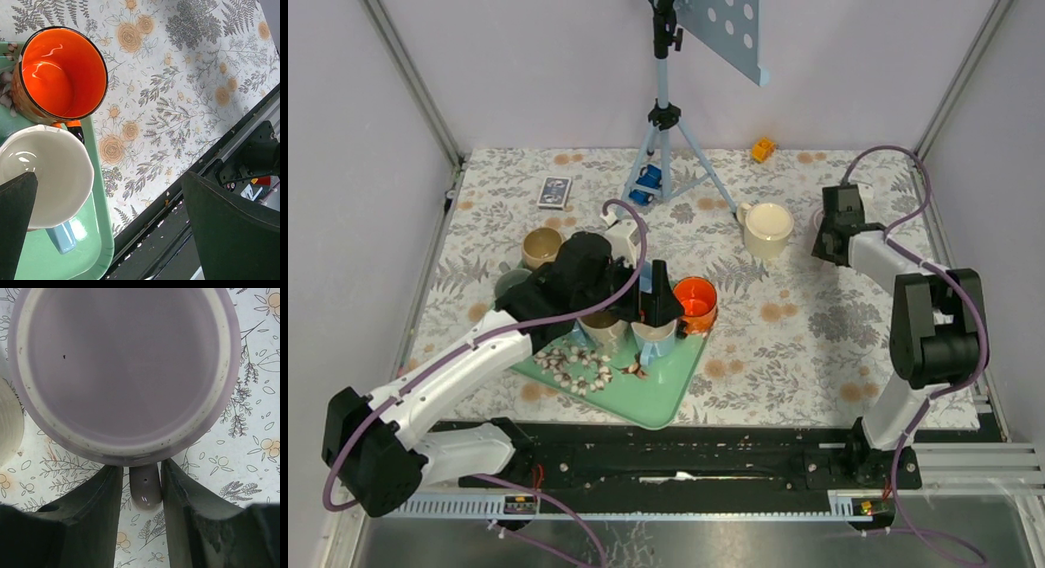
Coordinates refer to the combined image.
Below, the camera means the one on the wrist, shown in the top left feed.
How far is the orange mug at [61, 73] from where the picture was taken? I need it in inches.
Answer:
Roughly 12.1 in.
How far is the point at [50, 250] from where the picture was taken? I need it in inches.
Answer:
Roughly 11.7 in.
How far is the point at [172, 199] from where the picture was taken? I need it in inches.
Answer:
Roughly 16.6 in.
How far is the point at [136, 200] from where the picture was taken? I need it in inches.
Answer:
Roughly 14.8 in.
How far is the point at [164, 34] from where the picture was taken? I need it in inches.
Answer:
Roughly 16.6 in.
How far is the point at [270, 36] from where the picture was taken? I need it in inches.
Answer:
Roughly 23.7 in.
